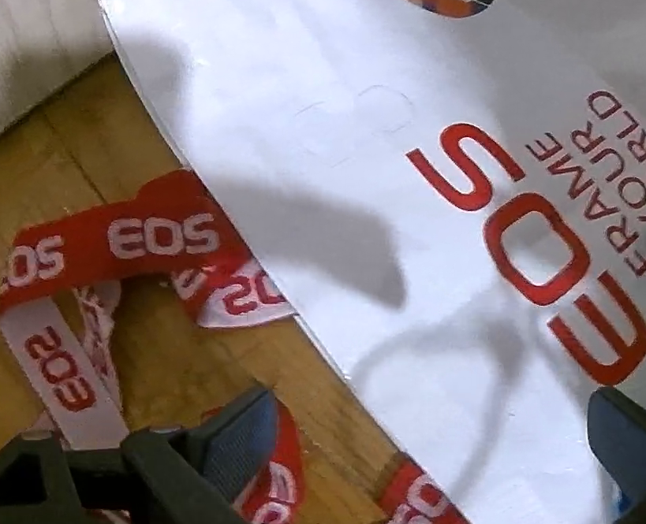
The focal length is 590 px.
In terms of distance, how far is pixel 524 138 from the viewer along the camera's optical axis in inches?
11.83

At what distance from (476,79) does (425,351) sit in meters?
0.157

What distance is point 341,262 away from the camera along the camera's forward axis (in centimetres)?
27.1

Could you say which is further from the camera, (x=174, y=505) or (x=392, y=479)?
(x=392, y=479)

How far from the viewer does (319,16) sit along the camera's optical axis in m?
0.305

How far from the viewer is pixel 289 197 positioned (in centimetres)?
27.9

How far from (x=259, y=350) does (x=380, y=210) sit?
0.089 metres

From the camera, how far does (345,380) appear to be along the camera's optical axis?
0.823 ft

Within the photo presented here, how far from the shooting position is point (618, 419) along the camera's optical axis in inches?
4.28

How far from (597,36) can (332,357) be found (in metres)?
0.231

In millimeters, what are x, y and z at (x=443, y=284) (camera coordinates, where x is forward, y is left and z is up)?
(271, -56, -11)

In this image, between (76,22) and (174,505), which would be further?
(76,22)

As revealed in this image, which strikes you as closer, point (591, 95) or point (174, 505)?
point (174, 505)

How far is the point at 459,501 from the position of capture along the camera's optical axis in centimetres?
23.0

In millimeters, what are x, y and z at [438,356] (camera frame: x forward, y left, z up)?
(258, -52, -43)

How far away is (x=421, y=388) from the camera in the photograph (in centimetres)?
25.1

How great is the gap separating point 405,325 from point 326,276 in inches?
1.66

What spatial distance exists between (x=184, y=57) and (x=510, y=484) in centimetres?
25.9

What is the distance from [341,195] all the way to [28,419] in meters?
0.181

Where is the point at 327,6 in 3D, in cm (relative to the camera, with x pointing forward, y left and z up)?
(30.6, 0.1, 14.2)

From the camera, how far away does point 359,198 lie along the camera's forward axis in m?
0.283
